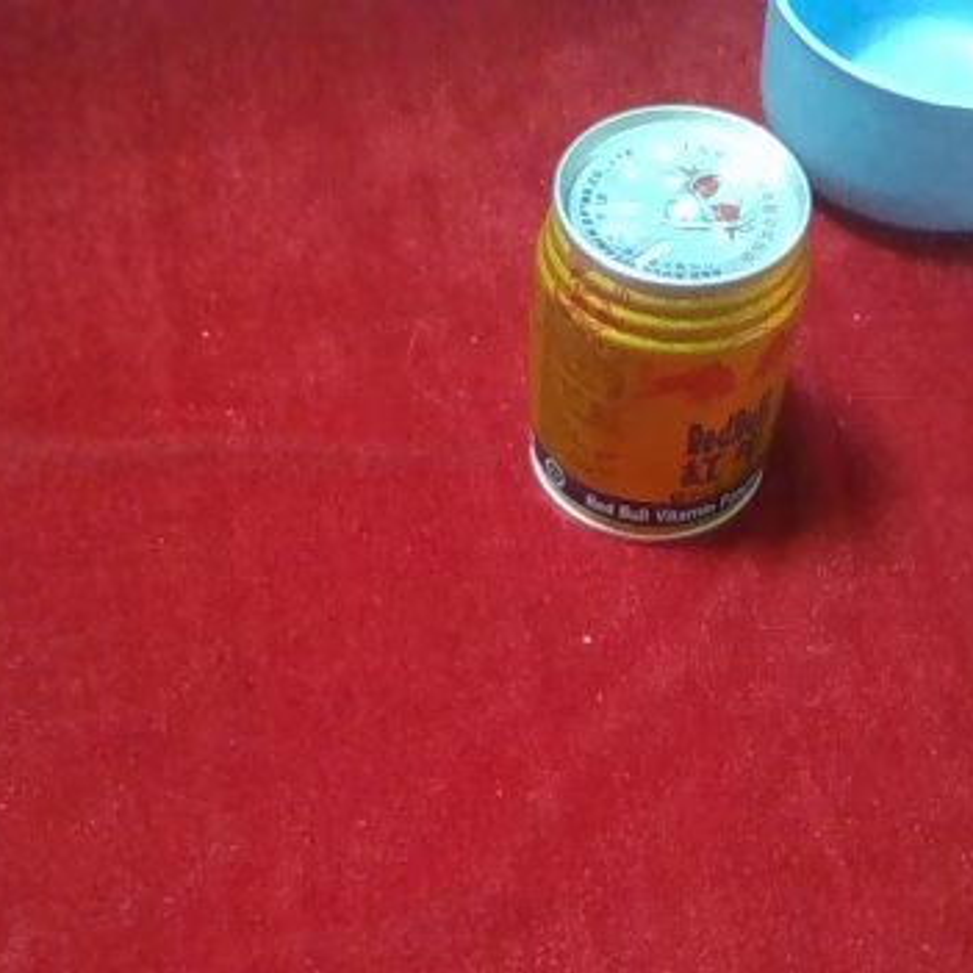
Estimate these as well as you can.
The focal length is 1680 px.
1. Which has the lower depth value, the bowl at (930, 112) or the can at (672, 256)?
the can
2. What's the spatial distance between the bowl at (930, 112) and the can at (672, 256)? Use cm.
approximately 12.7 centimetres
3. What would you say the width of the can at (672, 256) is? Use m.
approximately 0.063 metres
